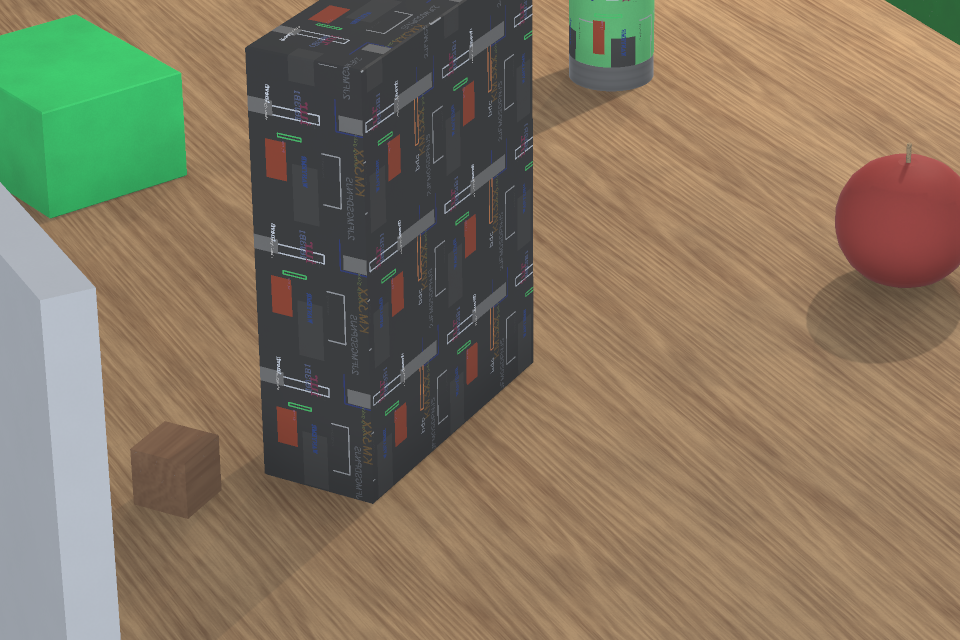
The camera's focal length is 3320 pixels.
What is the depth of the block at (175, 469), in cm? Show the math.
Real size ≈ 4.3 cm
Opposite edges: (131, 458), (220, 481)
Size in the image = √((220 - 131)² + (481 - 458)²) = 92 px
Depth = focal length × real size / size in the image = 3320 × 4.3 / 92 = 155.2 cm
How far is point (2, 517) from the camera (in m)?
1.22
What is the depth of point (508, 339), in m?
1.60
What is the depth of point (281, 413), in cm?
151.9
